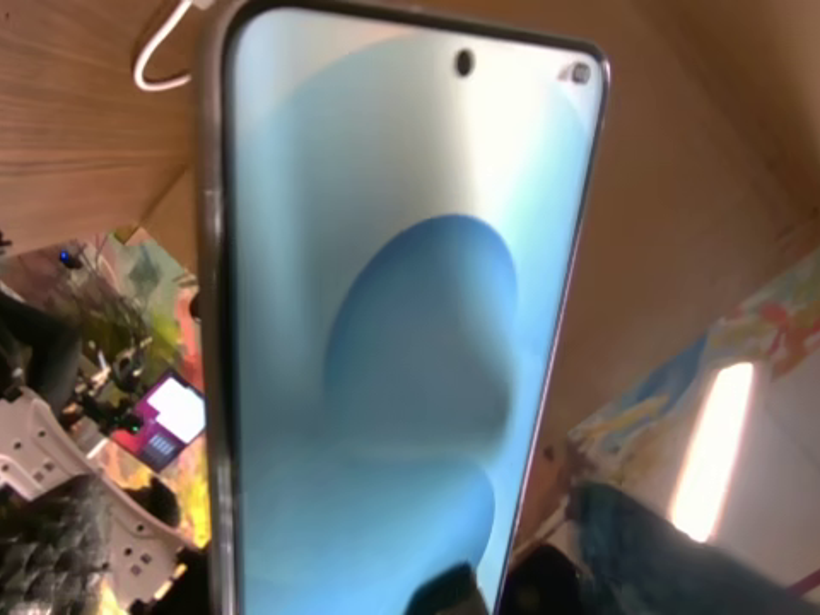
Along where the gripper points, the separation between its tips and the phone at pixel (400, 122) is 7 mm.
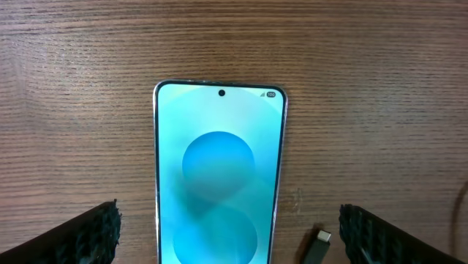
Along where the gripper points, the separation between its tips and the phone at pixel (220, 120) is 46 mm.
